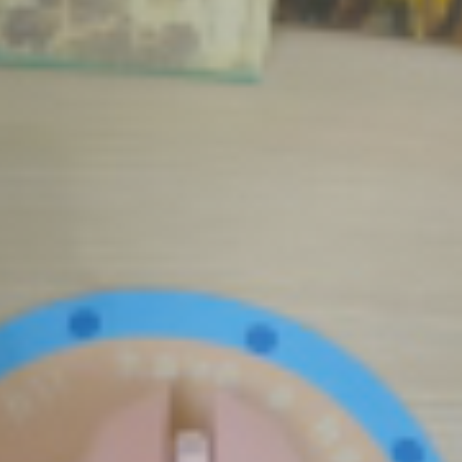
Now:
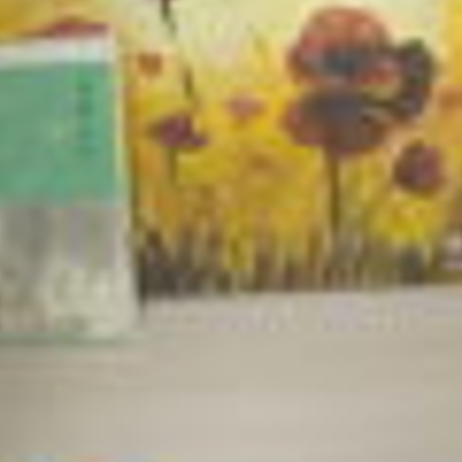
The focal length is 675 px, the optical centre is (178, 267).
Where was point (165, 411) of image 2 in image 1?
[332, 192]
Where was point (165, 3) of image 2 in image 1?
out of view
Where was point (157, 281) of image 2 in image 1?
out of view
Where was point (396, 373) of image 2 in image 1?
out of view
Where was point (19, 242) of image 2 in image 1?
out of view
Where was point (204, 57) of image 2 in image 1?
out of view
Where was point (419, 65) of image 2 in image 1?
out of view
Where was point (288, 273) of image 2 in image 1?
out of view
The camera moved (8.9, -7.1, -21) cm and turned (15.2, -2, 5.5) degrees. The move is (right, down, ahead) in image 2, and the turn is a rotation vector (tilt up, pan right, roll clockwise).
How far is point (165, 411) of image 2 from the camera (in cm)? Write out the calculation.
Match in image 1: (332, 192)
Lens distortion: small
With the camera's turn undone = (332, 192) rotated by (-15.2, 2, -5.5) degrees = (358, 356)
Shift in x = 358 - 165 = 193 px
Pixels from centre = 358 - 178 = 180 px
Depth = (focal length * move right - pixels from centre * move ahead) / shift = (675 * 8.9 - 180 * (-21)) / 193 = (6007.5 - (-3780)) / 193 = 9787.5 / 193 = 50.7 cm
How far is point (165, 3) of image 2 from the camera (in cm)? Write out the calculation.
Match in image 1: out of view, so can't triangulate
Depth by eye ≈ 47.5 cm
